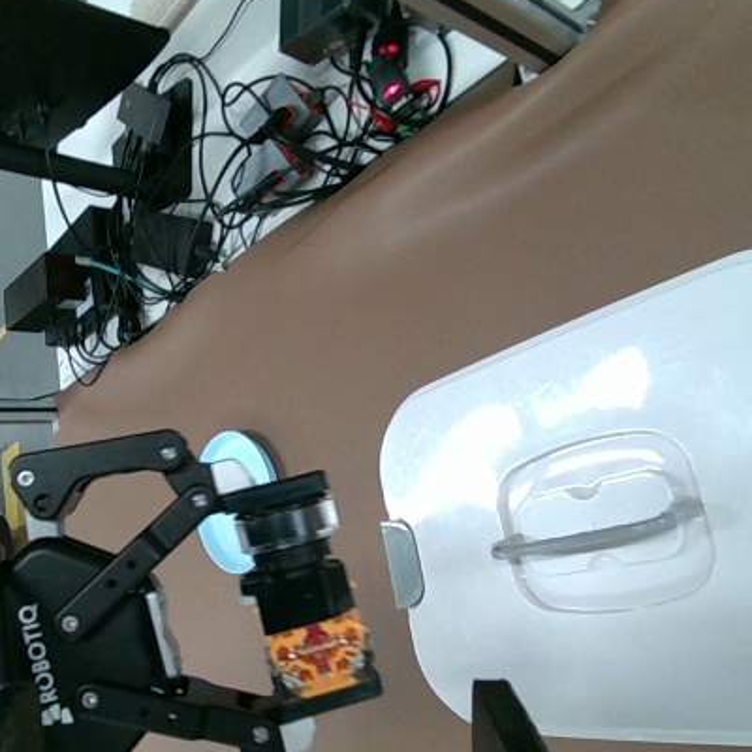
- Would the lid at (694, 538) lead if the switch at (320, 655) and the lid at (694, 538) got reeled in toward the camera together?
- no
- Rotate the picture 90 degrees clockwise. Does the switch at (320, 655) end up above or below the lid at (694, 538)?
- above
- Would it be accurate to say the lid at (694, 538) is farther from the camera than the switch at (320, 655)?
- yes
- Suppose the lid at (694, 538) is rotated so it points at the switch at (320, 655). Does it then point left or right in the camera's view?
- left
